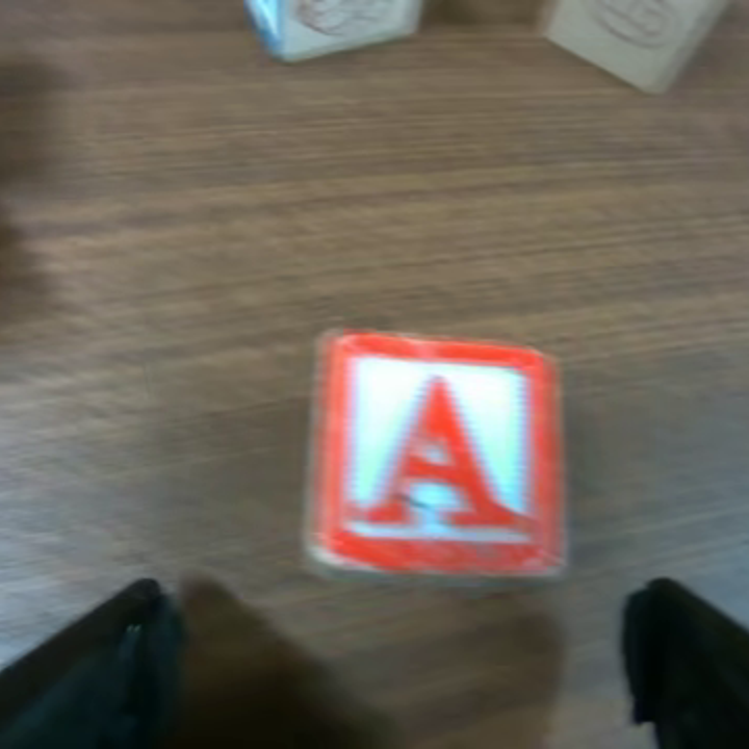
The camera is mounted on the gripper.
Question: How do I reposition the tool tip sideways and up or down so it's aimed at the red-faced cube at column 435, row 500?
Answer: Roughly 4 millimeters to the right and 22 millimeters up.

